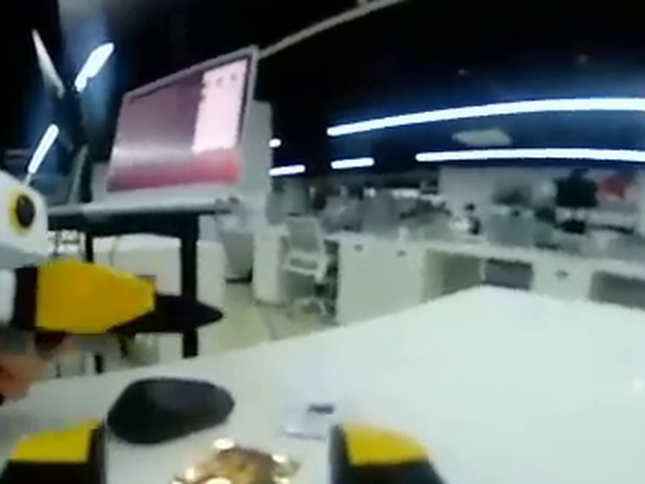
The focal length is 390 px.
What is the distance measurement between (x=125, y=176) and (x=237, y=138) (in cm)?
26.9

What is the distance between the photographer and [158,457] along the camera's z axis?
0.217 meters

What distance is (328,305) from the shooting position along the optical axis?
344.5 cm

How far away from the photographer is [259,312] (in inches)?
137.67

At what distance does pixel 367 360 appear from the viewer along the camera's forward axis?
0.452m

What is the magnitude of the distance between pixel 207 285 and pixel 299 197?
12.108ft

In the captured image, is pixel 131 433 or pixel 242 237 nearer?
pixel 131 433

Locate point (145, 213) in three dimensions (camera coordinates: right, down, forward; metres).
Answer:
(-0.194, -0.034, 0.393)

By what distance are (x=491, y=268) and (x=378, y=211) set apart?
2524 mm

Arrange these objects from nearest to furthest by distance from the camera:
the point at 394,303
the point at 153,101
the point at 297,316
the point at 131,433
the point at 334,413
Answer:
the point at 131,433 < the point at 334,413 < the point at 153,101 < the point at 394,303 < the point at 297,316

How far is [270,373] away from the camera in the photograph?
1.290ft

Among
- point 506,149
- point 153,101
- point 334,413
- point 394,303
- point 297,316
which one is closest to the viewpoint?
point 334,413

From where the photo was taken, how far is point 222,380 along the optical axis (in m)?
0.364

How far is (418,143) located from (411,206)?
971 mm

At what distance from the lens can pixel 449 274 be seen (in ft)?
9.504

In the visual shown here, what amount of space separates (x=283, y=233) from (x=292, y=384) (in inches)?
129.67

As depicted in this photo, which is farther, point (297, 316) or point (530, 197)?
point (530, 197)

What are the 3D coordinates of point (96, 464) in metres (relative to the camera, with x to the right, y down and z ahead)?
(-0.054, 0.057, 0.072)

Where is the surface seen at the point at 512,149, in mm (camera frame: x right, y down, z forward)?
(2759, -1292, 4883)

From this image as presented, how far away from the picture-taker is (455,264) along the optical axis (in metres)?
2.901

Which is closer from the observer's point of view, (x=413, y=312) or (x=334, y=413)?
(x=334, y=413)

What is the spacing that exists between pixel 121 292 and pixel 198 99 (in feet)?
1.651

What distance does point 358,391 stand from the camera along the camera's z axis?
360mm
